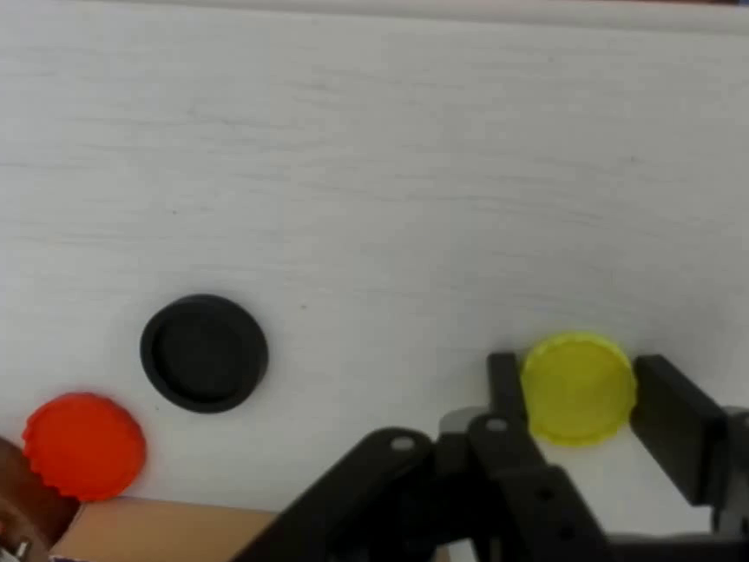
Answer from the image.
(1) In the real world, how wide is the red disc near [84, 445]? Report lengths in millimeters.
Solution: About 32 mm, judging by the image.
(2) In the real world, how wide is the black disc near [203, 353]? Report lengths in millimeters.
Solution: About 32 mm, judging by the image.
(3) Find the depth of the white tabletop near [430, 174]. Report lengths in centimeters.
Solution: About 15.7 cm.
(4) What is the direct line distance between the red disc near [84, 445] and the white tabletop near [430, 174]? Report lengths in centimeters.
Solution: I get 12.4 cm.
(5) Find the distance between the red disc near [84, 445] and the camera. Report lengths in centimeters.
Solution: It's 18.0 cm away.
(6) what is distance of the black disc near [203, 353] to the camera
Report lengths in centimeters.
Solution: I'd say 17.0 cm.
